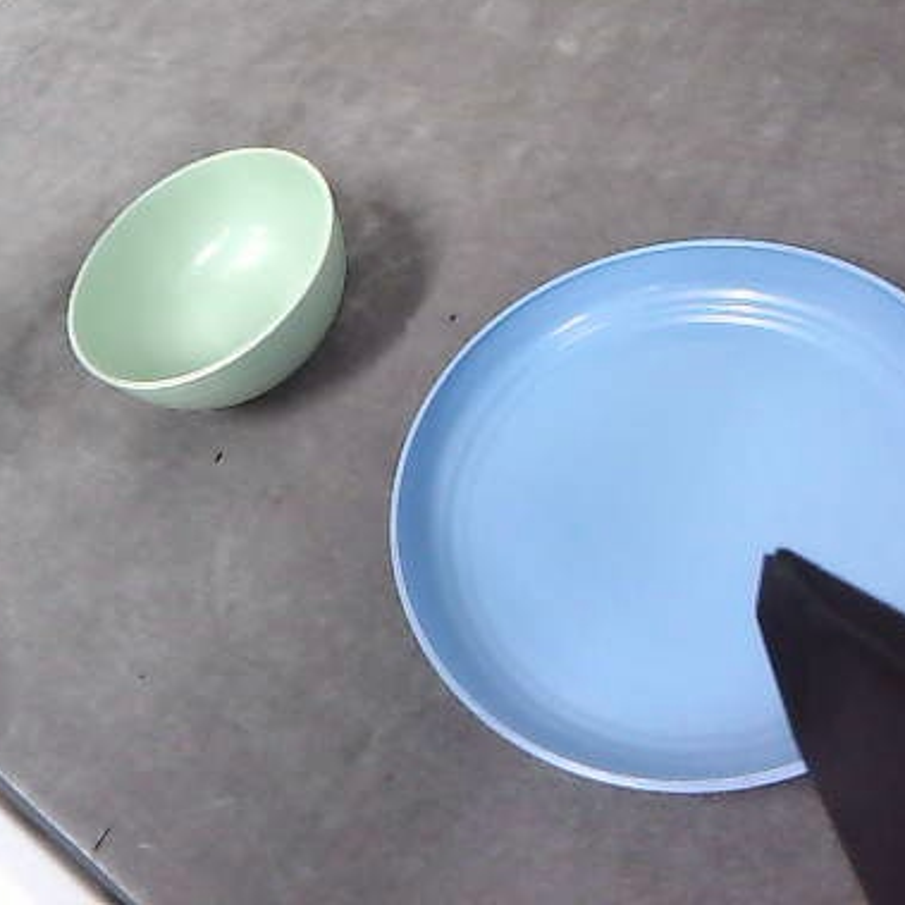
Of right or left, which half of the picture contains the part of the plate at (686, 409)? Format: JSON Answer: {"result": "right"}
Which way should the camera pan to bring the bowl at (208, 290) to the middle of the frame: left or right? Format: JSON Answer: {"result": "left"}
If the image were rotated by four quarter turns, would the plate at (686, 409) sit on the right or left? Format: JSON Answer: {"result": "right"}
